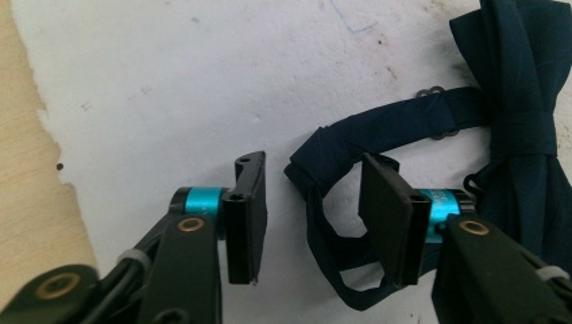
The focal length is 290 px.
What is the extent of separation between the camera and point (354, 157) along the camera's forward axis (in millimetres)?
116

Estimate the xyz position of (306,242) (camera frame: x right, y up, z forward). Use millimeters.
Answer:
(8, -32, 117)

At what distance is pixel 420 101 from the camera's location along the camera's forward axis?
0.120 m

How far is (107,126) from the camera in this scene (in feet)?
0.418

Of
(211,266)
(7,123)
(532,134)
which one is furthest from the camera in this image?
(7,123)

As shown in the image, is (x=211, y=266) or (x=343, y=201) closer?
(x=211, y=266)

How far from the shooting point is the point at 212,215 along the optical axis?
75 mm

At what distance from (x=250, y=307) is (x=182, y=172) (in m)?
0.061

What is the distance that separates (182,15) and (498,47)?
13.4 cm

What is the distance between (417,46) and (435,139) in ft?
0.147

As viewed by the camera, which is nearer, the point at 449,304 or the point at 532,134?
the point at 449,304

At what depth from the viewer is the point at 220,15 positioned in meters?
0.137

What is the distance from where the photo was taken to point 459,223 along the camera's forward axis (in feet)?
0.223

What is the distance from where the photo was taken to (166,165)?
0.124 m

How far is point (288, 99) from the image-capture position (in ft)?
0.423

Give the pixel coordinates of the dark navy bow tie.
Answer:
(520,101)

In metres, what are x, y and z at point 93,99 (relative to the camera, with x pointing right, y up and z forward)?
(-0.086, 0.028, 0.130)
